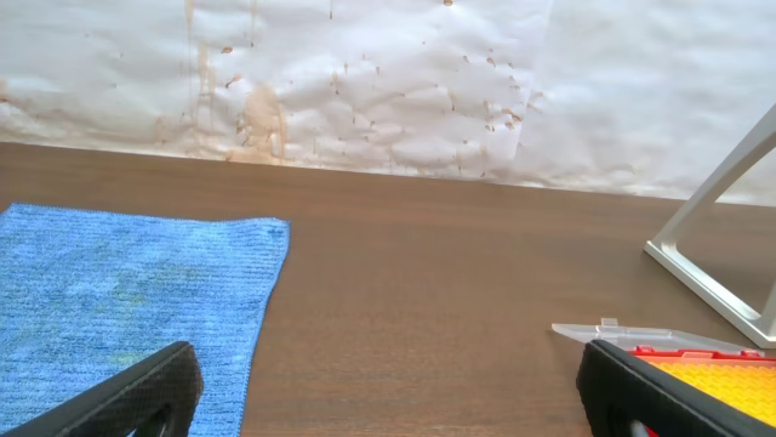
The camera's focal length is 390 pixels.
how far is the blue cloth at [123, 284] away from the gripper tips
Report lengths in mm. Leave out the unit.
332
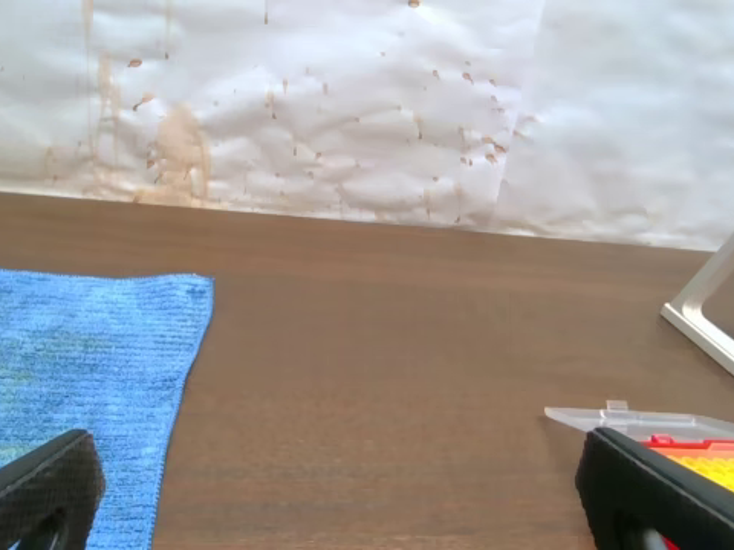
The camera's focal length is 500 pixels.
how far is the blue cloth at [3, 358] away from the gripper tips
Report lengths in mm. Leave out the unit.
332
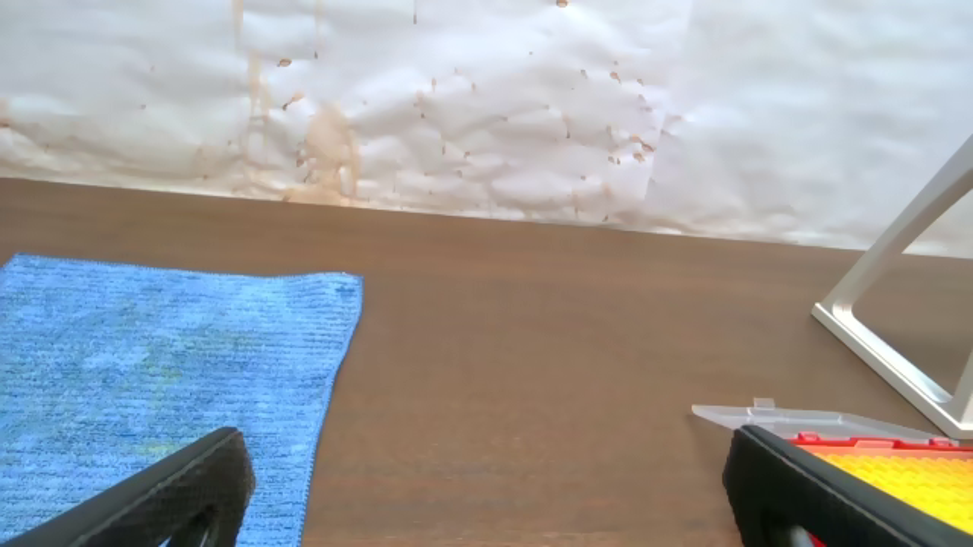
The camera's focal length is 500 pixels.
how far is the blue cloth at [154, 356] away from the gripper tips
Report lengths in mm. Leave out the unit.
332
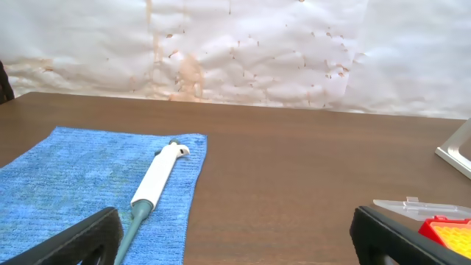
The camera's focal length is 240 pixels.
how far is the blue cloth at [76, 176] away from the gripper tips
Report lengths in mm. Leave out the unit.
343
